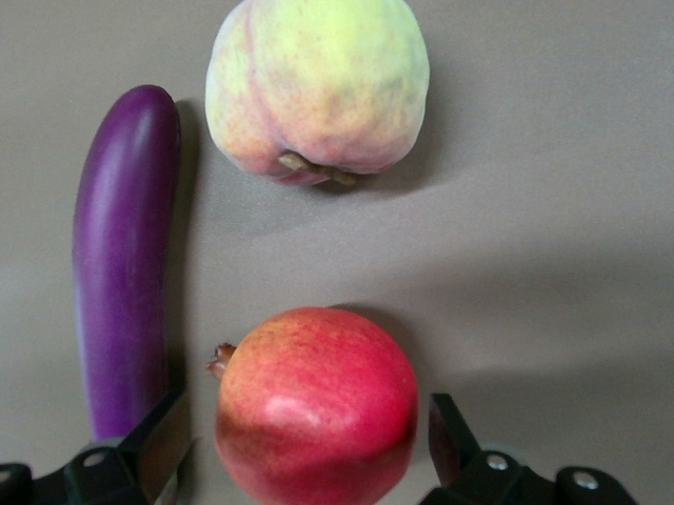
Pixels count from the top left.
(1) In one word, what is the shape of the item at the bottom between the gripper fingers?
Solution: Round
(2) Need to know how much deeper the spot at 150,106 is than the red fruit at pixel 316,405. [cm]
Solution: about 5.3 cm
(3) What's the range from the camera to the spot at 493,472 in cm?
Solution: about 10.0 cm
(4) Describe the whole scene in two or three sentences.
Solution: A long purple eggplant, a red pomegranate and a pale yellow-green and pink peach-like fruit lie on a plain grey surface. Two black gripper fingers reach in from the bottom edge, on either side of the pomegranate.
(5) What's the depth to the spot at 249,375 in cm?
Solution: about 13.6 cm
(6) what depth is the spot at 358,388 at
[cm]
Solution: about 13.0 cm
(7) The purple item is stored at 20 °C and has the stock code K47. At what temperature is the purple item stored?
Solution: The purple item is stored at 20 °C.
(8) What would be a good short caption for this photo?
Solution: An eggplant, a pomegranate and a peach-like fruit lie on a grey surface near a black gripper.
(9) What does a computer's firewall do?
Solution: A firewall monitors network traffic and blocks connections that are not allowed.
